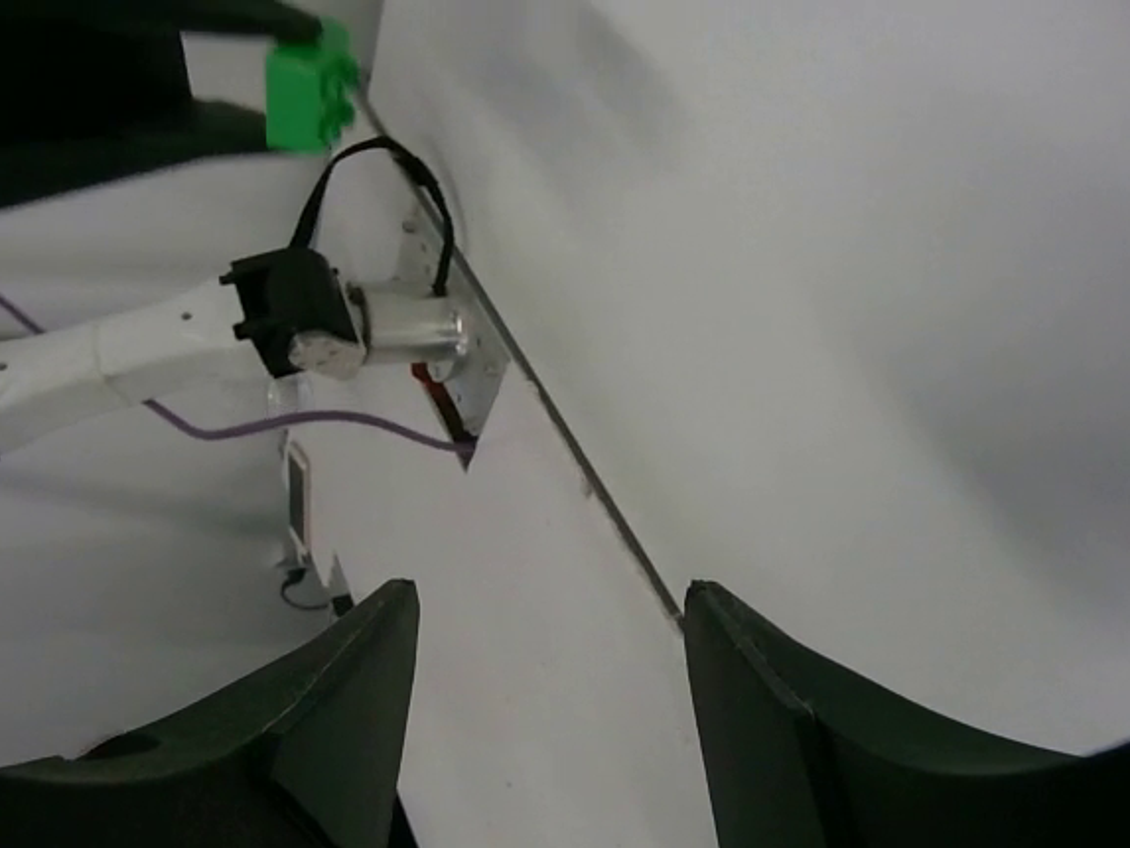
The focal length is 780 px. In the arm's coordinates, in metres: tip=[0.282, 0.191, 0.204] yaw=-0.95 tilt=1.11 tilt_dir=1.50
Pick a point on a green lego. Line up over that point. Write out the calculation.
Green lego: at (310, 79)
Where the gripper would land: (1085, 459)
Offset right in the picture ≈ -0.173 m
Offset up in the picture ≈ 0.128 m
Picture right, in the arm's axes = (cos(yaw), sin(yaw)) = (cos(-0.95), sin(-0.95)) = (0.582, -0.813)
Picture up, in the arm's axes = (-sin(yaw), cos(yaw)) = (0.813, 0.582)
Move = offset right × picture right + offset up × picture up = -0.173 × (0.582, -0.813) + 0.128 × (0.813, 0.582) = (0.003, 0.215) m
Goal = tip + move = (0.282, 0.191) + (0.003, 0.215) = (0.285, 0.406) m
Distance to move = √(0.003² + 0.215²) = 0.215 m
Already lined up (within 0.02 m)? 0.215 ≥ 0.02, so no
